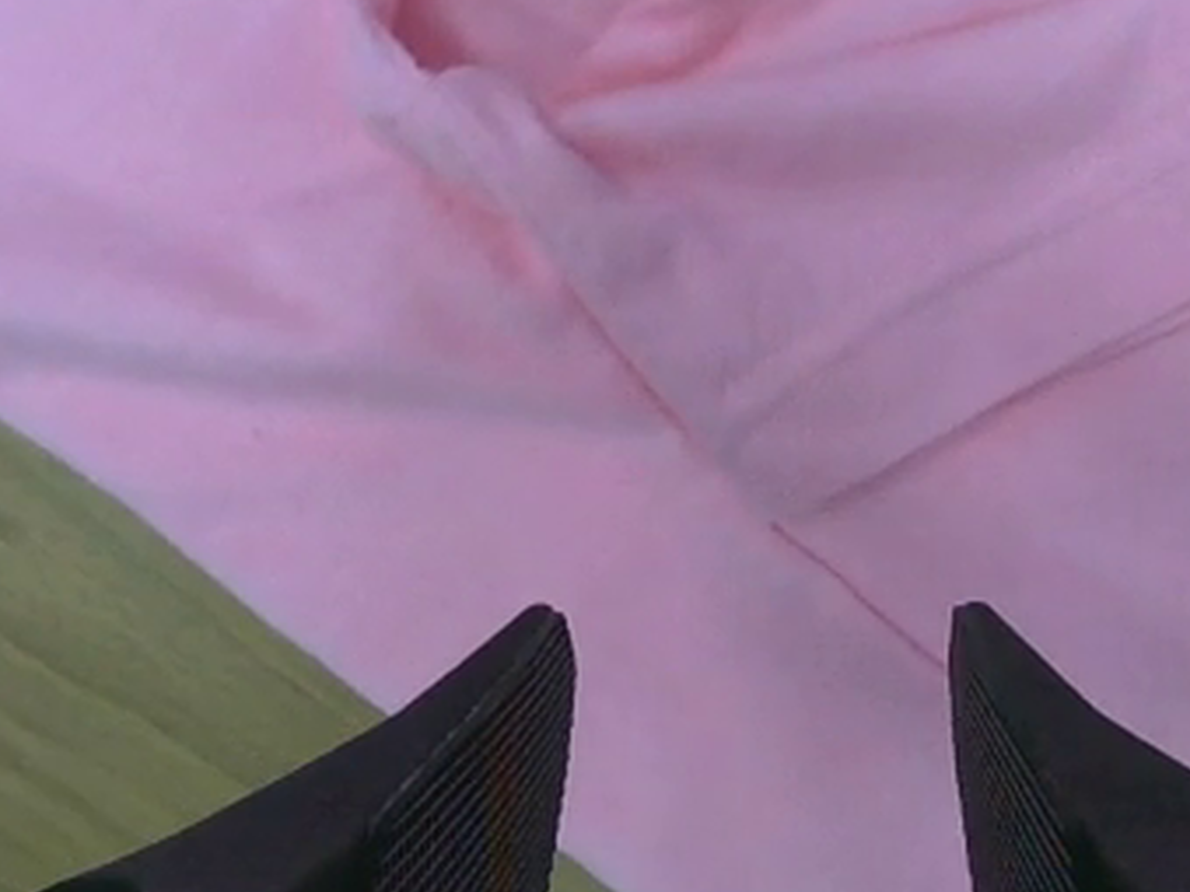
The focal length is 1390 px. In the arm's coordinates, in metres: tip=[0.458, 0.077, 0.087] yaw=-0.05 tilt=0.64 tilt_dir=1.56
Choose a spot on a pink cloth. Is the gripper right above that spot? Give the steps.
Pink cloth: at (754, 134)
Spot straight below the gripper: (784, 487)
Offset right in the picture ≈ -0.004 m
Offset up in the picture ≈ 0.053 m
Picture right, in the arm's axes = (cos(yaw), sin(yaw)) = (cos(-0.05), sin(-0.05)) = (0.999, -0.050)
Picture up, in the arm's axes = (-sin(yaw), cos(yaw)) = (0.050, 0.999)
Move = offset right × picture right + offset up × picture up = -0.004 × (0.999, -0.050) + 0.053 × (0.050, 0.999) = (-0.001, 0.053) m
New position = tip + move = (0.458, 0.077) + (-0.001, 0.053) = (0.457, 0.130) m
Distance to move = √((-0.001)² + 0.053²) = 0.053 m
Lined up (within 0.02 m)? 0.053 ≥ 0.02, so no
